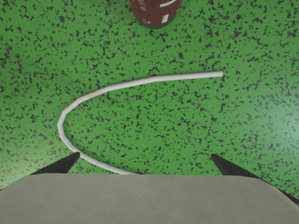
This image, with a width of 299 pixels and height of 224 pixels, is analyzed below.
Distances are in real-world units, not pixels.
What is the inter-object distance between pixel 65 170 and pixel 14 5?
19.6cm

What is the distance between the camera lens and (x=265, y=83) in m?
0.19

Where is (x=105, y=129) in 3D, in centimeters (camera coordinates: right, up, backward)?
(-5.8, -2.2, -21.1)

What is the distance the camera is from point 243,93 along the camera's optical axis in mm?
198

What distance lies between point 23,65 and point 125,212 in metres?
0.22

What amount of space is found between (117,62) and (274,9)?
0.586ft

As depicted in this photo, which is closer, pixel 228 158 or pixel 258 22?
pixel 258 22

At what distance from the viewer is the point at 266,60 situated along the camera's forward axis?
18.8 centimetres

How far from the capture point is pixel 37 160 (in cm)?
22.4

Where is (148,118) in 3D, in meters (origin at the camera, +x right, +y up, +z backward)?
(-0.001, -0.008, -0.207)

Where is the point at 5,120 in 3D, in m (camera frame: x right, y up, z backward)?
(-0.189, -0.011, -0.211)

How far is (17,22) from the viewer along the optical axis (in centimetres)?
18.3

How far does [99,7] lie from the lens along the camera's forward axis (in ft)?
0.58

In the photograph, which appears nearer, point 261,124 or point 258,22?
point 258,22

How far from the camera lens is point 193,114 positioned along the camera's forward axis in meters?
0.20

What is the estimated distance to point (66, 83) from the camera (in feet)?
0.65

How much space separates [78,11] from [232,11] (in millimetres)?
167

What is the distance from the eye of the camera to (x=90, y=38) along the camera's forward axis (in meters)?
0.19

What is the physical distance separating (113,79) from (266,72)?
0.18 meters

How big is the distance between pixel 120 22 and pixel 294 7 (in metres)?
0.19
